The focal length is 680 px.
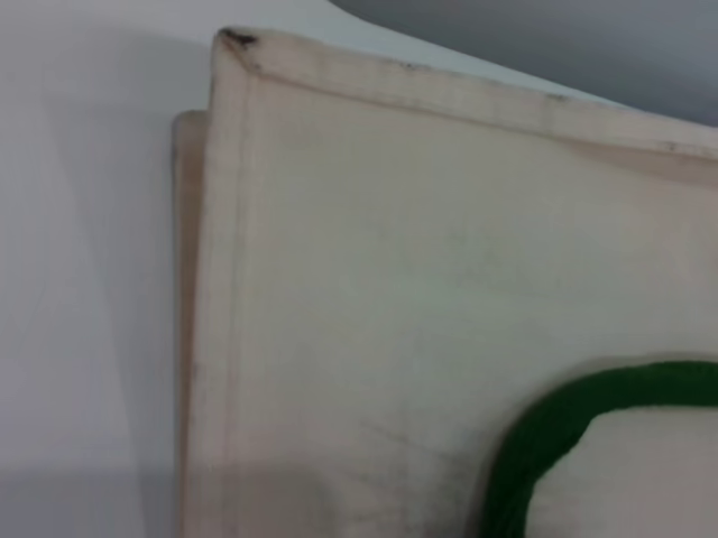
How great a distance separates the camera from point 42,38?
27.4 cm

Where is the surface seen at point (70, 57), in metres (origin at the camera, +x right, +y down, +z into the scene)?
(-0.113, -0.086, 0.276)

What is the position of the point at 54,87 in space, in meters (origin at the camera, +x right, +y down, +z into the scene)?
(-0.116, -0.072, 0.271)

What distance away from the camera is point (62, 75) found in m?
0.27

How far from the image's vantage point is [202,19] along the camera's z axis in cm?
31.5

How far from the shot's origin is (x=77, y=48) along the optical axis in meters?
0.28

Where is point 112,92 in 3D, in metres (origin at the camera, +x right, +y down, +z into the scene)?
(-0.096, -0.072, 0.276)

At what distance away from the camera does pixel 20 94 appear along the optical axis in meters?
0.26

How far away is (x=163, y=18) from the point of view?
0.31m

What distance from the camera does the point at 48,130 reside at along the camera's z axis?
26.3cm

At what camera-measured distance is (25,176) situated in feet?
0.83

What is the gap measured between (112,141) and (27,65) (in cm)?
4.4

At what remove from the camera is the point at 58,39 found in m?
0.28
